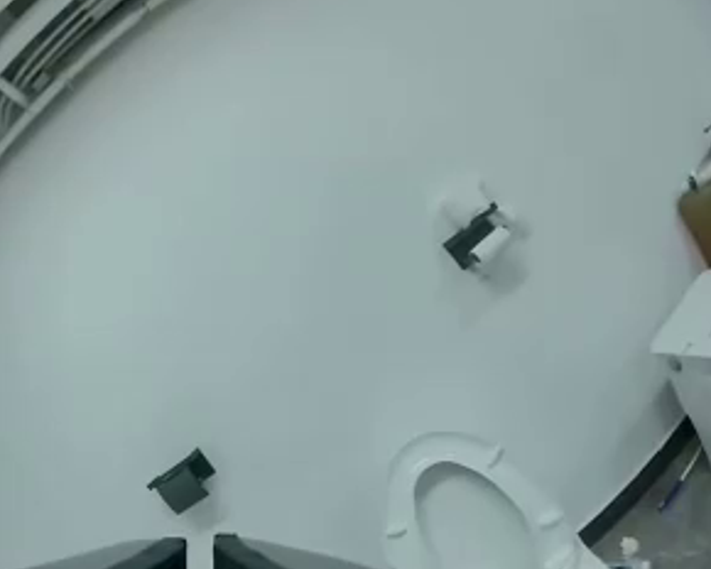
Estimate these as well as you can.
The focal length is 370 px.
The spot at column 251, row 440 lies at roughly 98.6 cm from the camera.
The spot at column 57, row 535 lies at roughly 81.9 cm from the camera.
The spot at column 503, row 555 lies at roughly 70.5 cm from the camera.
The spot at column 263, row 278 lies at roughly 106.7 cm from the camera.
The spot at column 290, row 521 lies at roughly 96.0 cm from the camera.
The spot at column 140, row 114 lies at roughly 111.6 cm from the camera.
